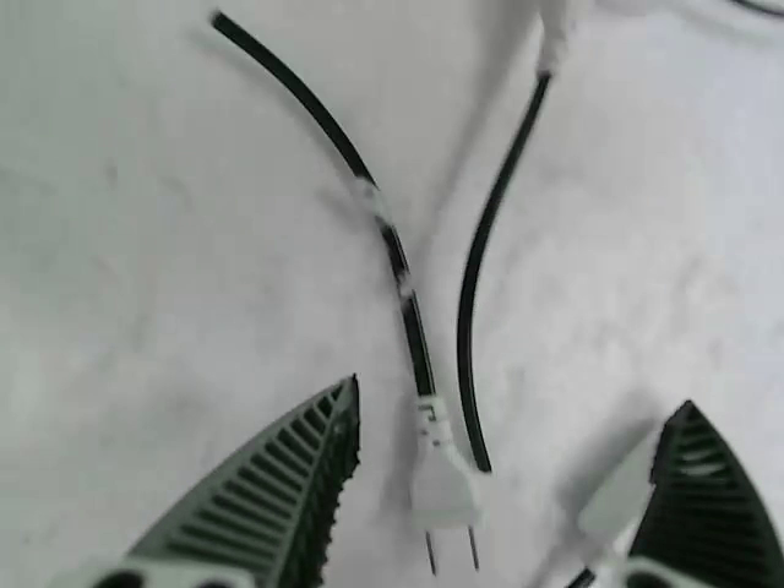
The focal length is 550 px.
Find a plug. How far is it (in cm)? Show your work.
Pixel: (445, 501)
Opposite edges: (411, 488), (471, 480)
Span in the image = √((471 − 411)² + (488 − 480)²) = 61 px
True span ≈ 1.9 cm
Distance = focal length × true span / span in the image = 550 × 1.9 / 61 = 17.1 cm
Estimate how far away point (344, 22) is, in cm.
16.5
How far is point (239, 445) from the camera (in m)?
0.16
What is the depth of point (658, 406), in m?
0.19
